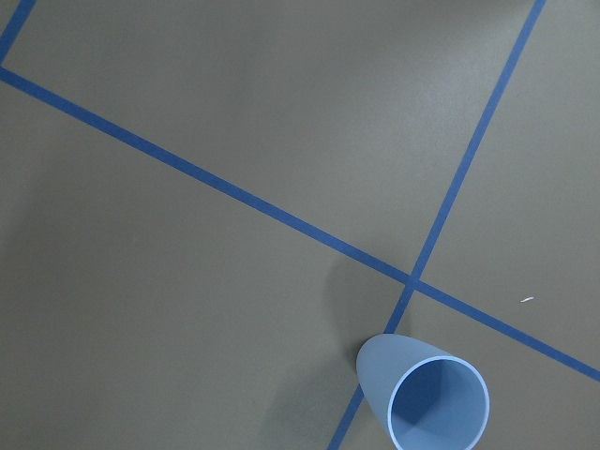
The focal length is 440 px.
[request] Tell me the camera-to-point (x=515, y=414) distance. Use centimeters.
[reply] 43.7 cm.
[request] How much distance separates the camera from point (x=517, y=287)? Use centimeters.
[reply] 43.2 cm.
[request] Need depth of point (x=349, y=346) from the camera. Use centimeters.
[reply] 40.2 cm.
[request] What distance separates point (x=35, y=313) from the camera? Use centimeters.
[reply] 35.2 cm.
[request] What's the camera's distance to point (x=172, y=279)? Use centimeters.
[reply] 37.1 cm.
